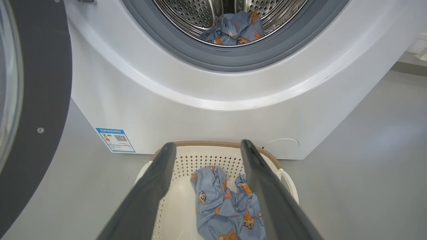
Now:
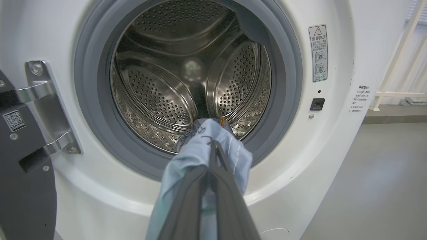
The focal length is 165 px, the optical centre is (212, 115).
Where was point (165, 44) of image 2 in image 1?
out of view
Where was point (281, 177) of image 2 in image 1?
[315, 76]
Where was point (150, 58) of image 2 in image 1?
out of view
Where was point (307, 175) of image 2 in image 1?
[345, 78]
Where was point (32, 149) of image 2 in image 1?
out of view
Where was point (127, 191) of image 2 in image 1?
[146, 65]
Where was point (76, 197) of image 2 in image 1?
[92, 60]
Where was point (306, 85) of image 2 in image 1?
out of view
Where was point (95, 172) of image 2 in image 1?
[110, 33]
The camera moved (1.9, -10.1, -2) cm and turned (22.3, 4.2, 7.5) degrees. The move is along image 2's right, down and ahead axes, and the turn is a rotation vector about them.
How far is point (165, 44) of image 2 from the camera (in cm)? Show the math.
Same point in image 1: out of view, so can't triangulate
Estimated depth ≈ 52.6 cm
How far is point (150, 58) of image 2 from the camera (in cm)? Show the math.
Same point in image 1: out of view, so can't triangulate
Estimated depth ≈ 54.8 cm
